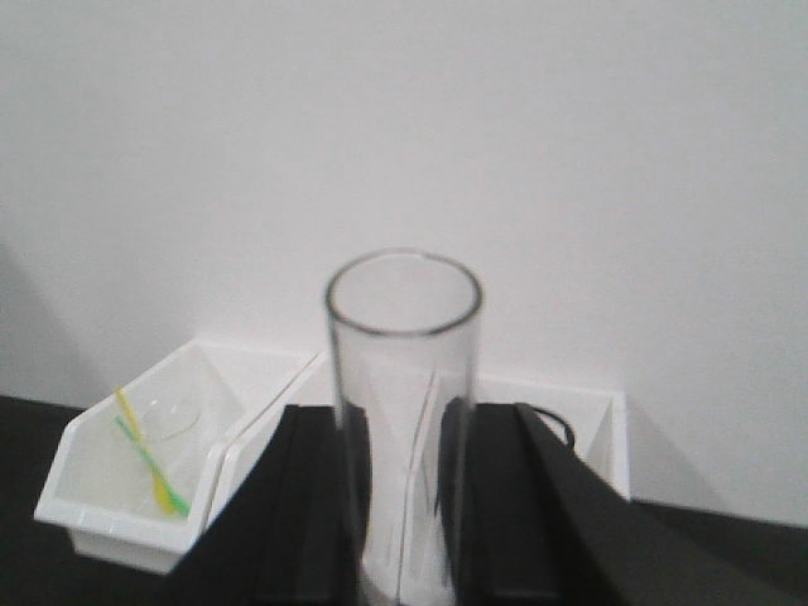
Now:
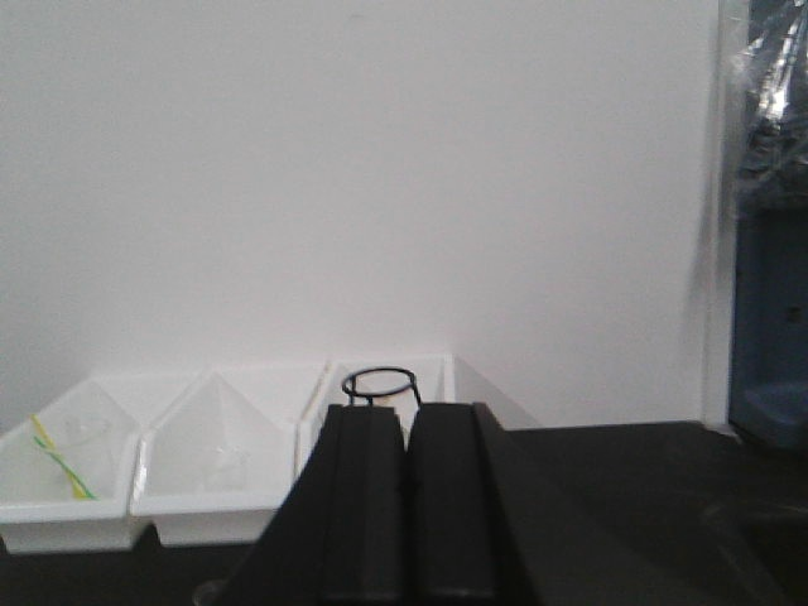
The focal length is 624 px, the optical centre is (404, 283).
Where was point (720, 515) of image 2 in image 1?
out of view
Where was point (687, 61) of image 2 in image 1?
out of view
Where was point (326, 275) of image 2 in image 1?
[472, 270]
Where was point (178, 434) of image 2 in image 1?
hidden
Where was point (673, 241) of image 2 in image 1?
out of view
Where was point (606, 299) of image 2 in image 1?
out of view
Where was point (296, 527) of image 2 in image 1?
on the gripper
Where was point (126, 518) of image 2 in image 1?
hidden
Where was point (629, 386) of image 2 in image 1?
out of view
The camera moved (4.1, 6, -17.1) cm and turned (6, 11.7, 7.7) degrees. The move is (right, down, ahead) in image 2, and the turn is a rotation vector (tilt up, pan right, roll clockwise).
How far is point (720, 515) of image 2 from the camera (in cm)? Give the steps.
In image 1: out of view, so can't triangulate
Depth ≈ 61.3 cm
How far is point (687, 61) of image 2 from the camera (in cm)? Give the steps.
In image 1: out of view, so can't triangulate
Depth ≈ 70.2 cm
